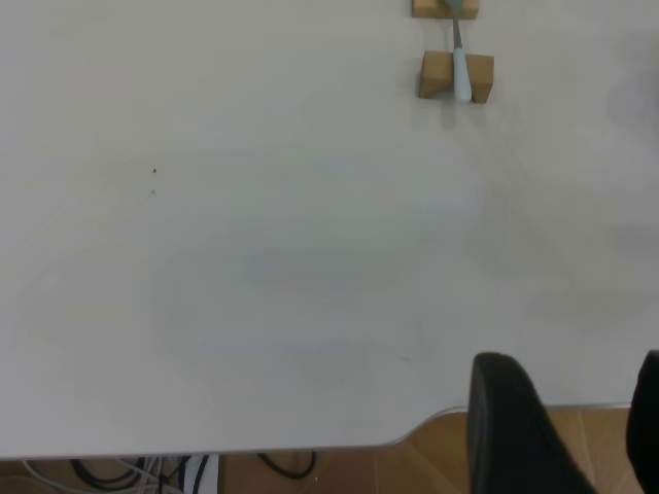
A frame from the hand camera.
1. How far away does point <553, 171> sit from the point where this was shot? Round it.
55 centimetres
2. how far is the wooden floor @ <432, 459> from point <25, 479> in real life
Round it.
80 centimetres
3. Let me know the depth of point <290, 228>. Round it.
53 centimetres
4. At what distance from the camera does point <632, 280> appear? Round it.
51 centimetres
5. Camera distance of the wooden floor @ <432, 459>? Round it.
125 centimetres
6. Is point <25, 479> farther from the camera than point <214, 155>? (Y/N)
Y
